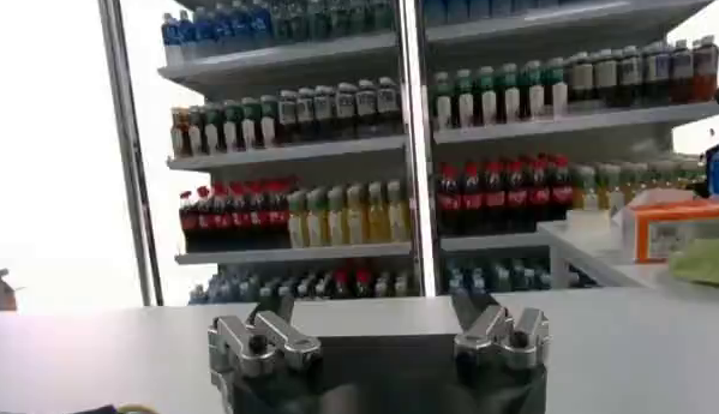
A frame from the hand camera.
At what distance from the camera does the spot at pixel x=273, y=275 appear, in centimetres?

The spot at pixel x=273, y=275 sits about 162.7 centimetres away.

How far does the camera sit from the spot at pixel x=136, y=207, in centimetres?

Around 222.7 centimetres.

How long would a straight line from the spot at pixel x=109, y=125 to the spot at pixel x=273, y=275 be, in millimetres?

It's about 1432 millimetres.

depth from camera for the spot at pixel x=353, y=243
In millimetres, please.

1389 millimetres or so.

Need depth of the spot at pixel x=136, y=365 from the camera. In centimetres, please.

Its depth is about 46.5 centimetres.

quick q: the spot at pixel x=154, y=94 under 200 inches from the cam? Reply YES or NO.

YES.

